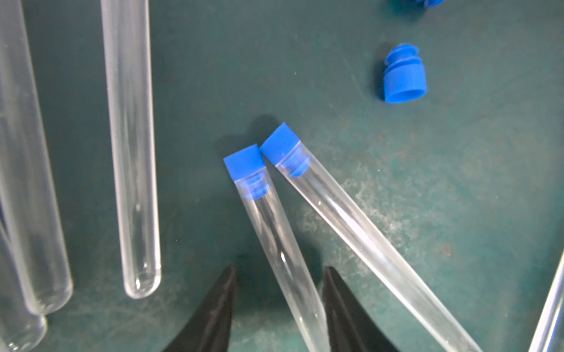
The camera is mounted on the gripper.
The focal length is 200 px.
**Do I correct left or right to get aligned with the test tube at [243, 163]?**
left

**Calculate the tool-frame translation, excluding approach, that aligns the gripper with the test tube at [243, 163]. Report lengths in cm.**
1.5 cm to the left, 5.3 cm up

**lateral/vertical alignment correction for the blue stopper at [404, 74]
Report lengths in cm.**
5.2 cm to the right, 8.5 cm up

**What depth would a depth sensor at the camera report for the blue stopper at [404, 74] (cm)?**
8.2 cm

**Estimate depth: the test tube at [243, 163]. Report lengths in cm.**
8.5 cm

